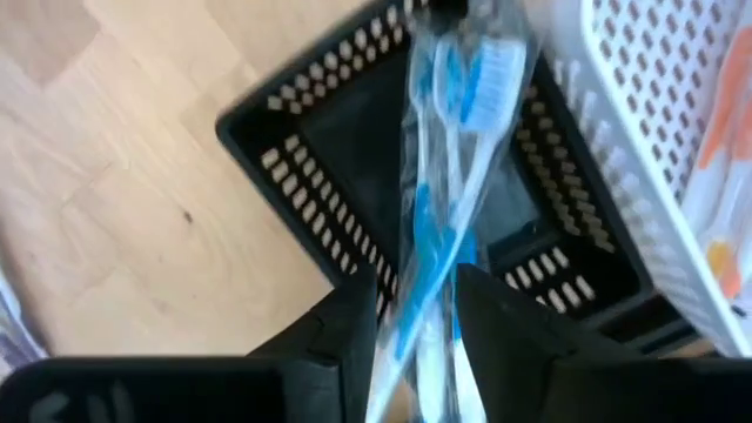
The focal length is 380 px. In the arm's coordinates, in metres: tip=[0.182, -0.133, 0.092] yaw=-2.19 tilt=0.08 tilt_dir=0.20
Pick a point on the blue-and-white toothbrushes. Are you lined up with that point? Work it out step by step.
Blue-and-white toothbrushes: pixel (437, 201)
Going straight down, the gripper lands at: (409, 208)
Error right in the image ≈ 0.011 m
Error up in the image ≈ 0.007 m
Image right, in the arm's axes = (cos(yaw), sin(yaw)) = (cos(-2.19), sin(-2.19)) = (-0.580, -0.814)
Image up, in the arm's axes = (-sin(yaw), cos(yaw)) = (0.814, -0.580)
Move = error right · image right + error up · image up = 0.011 · (-0.580, -0.814) + 0.007 · (0.814, -0.580) = (-0.001, -0.013) m
Target = tip + move = (0.182, -0.133) + (-0.001, -0.013) = (0.181, -0.146) m
Distance to move = √((-0.001)² + (-0.013)²) = 0.013 m
Lined up (within 0.02 m)? 0.013 < 0.02, so yes
